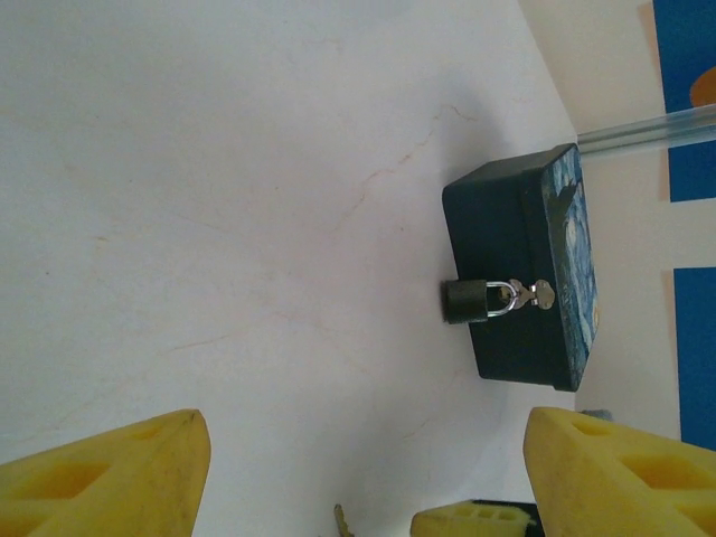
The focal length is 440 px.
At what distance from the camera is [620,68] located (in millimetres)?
626

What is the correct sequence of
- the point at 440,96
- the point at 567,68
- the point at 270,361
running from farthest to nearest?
the point at 567,68, the point at 440,96, the point at 270,361

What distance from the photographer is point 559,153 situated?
1.076 ft

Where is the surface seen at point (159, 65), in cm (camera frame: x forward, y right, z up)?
(15.9, -7.2, 7.4)

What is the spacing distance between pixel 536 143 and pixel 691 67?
0.28 metres

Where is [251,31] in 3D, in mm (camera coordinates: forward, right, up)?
(193, -48, 105)

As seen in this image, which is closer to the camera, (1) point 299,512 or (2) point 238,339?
(2) point 238,339

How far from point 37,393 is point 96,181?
0.216ft

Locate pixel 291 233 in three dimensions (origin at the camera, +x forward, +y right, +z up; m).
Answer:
(0.207, -0.032, 0.016)

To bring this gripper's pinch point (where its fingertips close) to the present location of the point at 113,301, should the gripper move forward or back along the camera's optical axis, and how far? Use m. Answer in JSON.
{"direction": "forward", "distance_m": 0.049}

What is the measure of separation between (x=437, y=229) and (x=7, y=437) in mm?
269

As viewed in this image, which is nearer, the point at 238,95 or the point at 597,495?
the point at 597,495

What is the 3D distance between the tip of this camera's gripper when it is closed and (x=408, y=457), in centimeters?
20.5

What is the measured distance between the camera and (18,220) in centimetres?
12.3

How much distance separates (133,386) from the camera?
146mm

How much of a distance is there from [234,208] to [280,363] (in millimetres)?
71

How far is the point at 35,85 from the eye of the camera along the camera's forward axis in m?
0.13

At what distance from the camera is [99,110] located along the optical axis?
14.2cm

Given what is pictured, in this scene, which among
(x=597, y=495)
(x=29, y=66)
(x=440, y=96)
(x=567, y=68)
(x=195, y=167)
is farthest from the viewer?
(x=567, y=68)

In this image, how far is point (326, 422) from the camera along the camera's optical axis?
219 millimetres

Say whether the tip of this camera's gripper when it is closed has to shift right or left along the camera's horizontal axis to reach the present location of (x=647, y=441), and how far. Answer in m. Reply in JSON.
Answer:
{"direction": "right", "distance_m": 0.047}

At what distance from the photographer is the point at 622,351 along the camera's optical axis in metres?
0.69

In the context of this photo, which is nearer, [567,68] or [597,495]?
[597,495]

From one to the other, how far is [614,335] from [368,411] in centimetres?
60.4

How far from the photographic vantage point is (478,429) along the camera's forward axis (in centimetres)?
36.5

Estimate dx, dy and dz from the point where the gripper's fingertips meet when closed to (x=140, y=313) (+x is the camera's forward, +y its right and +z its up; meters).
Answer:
(0.056, -0.076, 0.019)

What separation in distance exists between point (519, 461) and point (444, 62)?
0.38m
